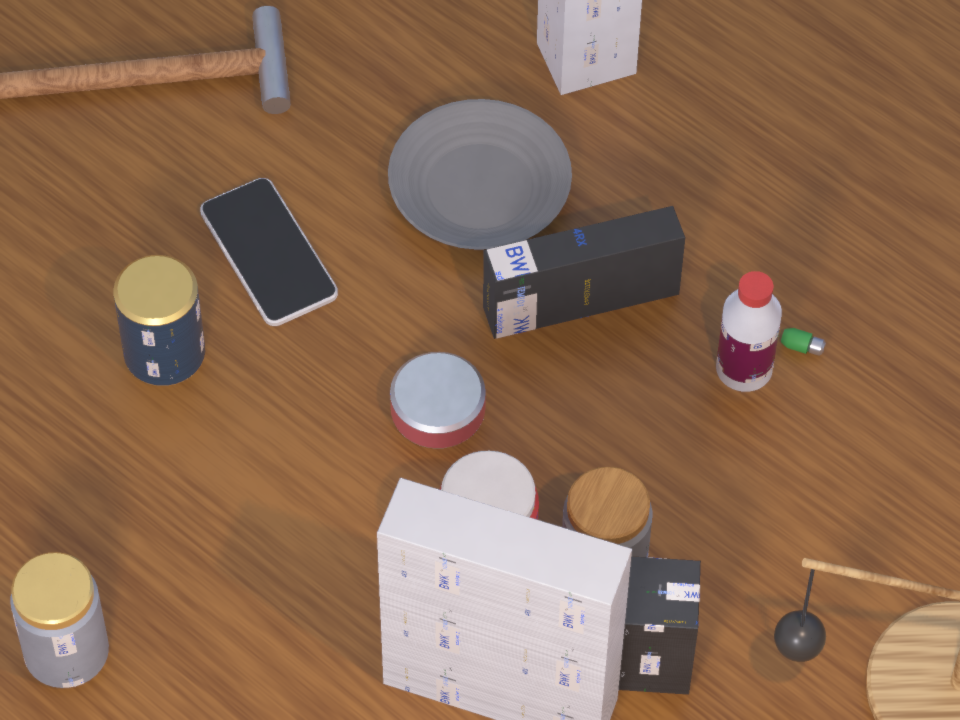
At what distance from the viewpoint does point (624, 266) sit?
289.2cm

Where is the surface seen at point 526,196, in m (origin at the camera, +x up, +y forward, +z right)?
(0.153, 3.013, 0.044)

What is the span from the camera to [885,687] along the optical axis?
2734mm

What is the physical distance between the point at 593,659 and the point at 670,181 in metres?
0.615

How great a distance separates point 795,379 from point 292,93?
56.4 cm

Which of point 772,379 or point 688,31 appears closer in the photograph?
point 772,379

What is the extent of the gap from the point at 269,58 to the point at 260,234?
0.191 meters

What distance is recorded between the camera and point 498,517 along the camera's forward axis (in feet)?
8.296

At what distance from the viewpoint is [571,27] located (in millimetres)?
2994

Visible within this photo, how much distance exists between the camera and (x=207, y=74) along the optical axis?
120.91 inches

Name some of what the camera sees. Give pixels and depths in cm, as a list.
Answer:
- jar [59,620]: 264.4 cm
- box [499,609]: 255.9 cm

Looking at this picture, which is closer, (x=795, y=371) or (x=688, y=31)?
(x=795, y=371)

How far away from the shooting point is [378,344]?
9.611 feet

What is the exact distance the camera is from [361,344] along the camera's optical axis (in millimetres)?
2929

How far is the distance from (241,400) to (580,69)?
18.41 inches

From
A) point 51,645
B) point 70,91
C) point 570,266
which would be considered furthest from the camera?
point 70,91

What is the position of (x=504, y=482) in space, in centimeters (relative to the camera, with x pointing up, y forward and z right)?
(-10.2, 269.2, 2.0)

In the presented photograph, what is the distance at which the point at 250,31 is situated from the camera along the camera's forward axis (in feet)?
10.231
